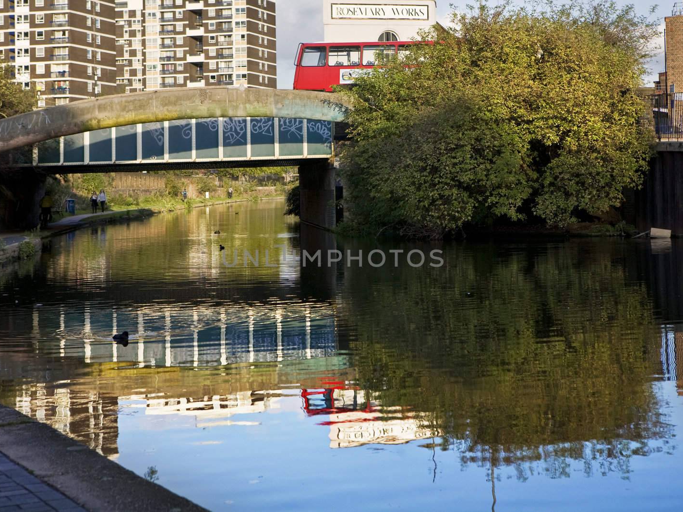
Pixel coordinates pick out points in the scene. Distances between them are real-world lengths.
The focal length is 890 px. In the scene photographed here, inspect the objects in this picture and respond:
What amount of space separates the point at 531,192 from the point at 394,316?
794 inches

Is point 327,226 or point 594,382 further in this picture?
point 327,226

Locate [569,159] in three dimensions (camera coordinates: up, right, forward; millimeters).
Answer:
(3506, 8284, 32380)

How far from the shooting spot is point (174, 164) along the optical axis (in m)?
42.2

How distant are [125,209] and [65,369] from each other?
56871mm

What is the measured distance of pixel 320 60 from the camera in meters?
40.2

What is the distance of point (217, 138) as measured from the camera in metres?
40.9

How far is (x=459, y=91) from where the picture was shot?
3227cm

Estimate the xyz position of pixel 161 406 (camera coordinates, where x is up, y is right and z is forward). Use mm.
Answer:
(-1464, -1749, 8636)

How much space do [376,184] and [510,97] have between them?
604cm

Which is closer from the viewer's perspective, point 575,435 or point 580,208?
point 575,435

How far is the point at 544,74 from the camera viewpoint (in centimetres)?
3287

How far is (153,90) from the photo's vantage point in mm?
30287

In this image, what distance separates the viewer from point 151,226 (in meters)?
47.7

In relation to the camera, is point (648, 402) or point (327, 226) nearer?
point (648, 402)

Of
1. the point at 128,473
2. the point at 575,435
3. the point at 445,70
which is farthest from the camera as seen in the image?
the point at 445,70

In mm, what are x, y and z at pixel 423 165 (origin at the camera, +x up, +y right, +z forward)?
(3258, 2947, 31943)

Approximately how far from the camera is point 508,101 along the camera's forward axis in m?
32.0

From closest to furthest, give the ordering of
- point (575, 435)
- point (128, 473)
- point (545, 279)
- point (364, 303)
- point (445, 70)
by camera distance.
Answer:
point (128, 473), point (575, 435), point (364, 303), point (545, 279), point (445, 70)

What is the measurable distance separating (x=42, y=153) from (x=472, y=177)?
1984 cm

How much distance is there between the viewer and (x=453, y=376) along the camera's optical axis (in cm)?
972

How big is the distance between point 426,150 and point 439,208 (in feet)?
7.25

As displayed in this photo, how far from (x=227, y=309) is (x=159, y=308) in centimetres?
130
